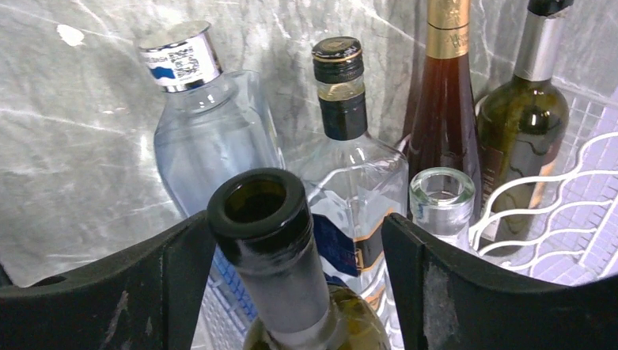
viewer distance to the open-mouthed green wine bottle at column 274, row 263 (centimeters)	10
depth to the silver cap at column 184, row 61 (centimeters)	15
estimated depth of the black cap at column 343, row 116 (centimeters)	21
closer to viewer the point at column 547, row 230 vs the point at column 33, row 150	point at column 33, row 150
distance camera to the point at column 369, row 176 (centimeters)	22
depth at the point at column 415, row 97 (centimeters)	31
